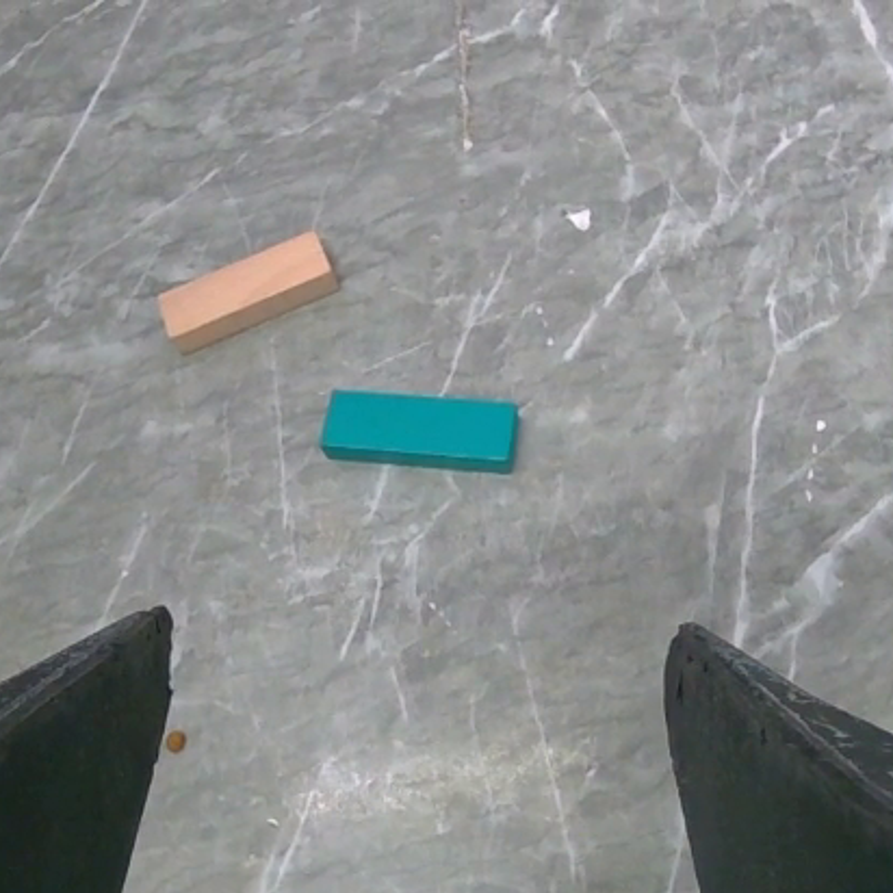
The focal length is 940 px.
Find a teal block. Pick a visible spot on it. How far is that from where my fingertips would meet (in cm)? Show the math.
Where the fingertips would meet: at (416, 636), depth ≈ 14.9 cm
Teal block: at (384, 428), depth ≈ 37.3 cm
Forward = object depth − fingertip depth = 37.3 − 14.9 = 22.4 cm
Right of the fingertips ≈ -2.2 cm
Down from the fingertips ≈ -5.6 cm
Distance = √(forward² + right² + down²) = √(22.4² + (-2.2)² + (-5.6)²) = 23.2 cm
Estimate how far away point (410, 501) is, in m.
0.373
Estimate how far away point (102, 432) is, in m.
0.405
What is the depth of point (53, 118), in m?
0.474
